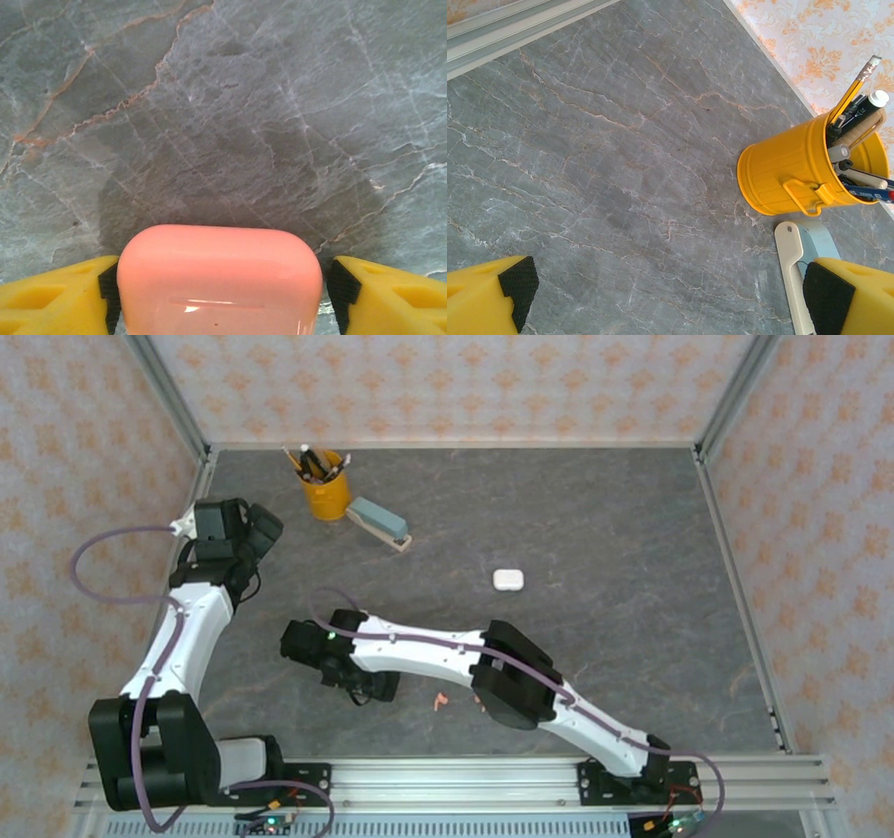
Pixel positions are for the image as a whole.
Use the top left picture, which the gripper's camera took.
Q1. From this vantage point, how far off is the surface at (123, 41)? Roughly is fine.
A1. 7 centimetres

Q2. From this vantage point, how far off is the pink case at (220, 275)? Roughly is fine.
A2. 7 centimetres

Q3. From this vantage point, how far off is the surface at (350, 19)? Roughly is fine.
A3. 7 centimetres

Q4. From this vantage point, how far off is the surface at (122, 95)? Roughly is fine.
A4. 8 centimetres

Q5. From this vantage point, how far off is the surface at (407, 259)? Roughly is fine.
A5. 9 centimetres

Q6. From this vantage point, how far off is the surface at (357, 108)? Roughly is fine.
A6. 8 centimetres

